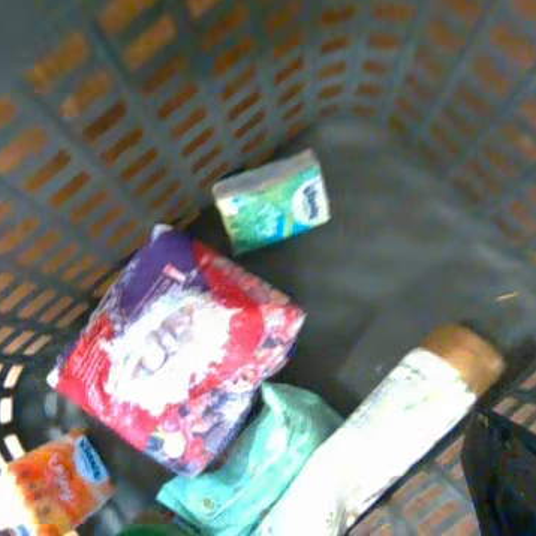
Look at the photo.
Input: In the camera's view, which way, left or right, should the orange packet at <51, 488> be pushed to move it away from the gripper?
1: left
2: right
Output: 1
Input: Which of the small green packet at <271, 199> or the orange packet at <51, 488> could be slid left, as the camera sees it, without getting any closer to the other?
1: the small green packet
2: the orange packet
Output: 2
